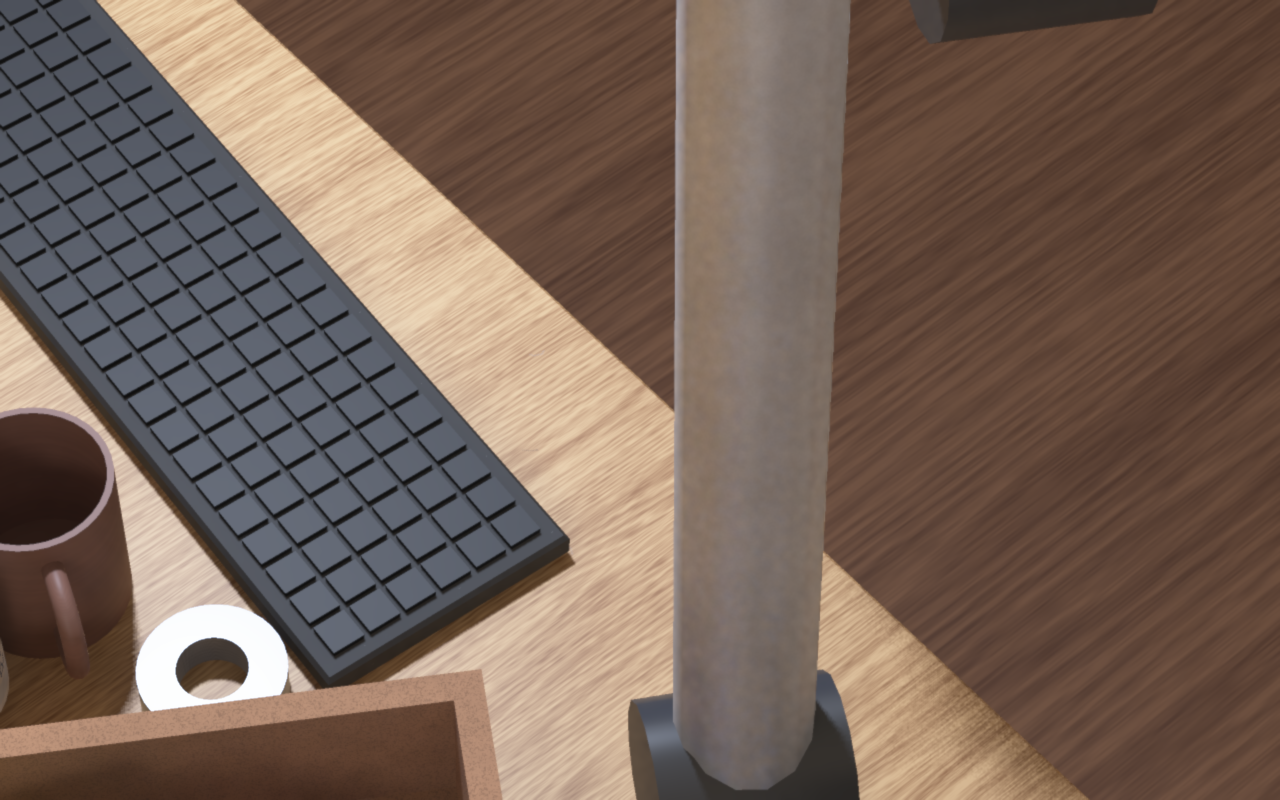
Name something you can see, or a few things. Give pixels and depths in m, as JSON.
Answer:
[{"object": "mug", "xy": [70, 569], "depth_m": 1.432}]

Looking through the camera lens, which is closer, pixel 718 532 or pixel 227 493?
pixel 718 532

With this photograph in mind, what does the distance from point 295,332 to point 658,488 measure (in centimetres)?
18.5

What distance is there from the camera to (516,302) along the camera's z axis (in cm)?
160.3

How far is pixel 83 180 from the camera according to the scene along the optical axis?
1617 mm

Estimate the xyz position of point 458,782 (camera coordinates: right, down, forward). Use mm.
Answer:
(-77, 161, 1423)

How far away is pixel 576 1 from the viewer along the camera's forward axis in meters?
2.747

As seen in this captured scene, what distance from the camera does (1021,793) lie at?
1455 millimetres

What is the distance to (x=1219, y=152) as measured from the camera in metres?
2.673

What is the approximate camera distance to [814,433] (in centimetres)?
117.7

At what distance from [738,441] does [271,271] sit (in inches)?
18.84

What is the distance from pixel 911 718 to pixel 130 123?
486 mm

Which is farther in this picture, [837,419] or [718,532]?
[837,419]

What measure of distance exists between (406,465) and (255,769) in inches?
7.14

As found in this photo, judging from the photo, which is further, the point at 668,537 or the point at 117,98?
the point at 117,98

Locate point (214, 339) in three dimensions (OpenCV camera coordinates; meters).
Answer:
(-0.197, -0.028, 1.564)

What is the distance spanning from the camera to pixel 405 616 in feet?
4.861

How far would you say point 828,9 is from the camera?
104.4 centimetres
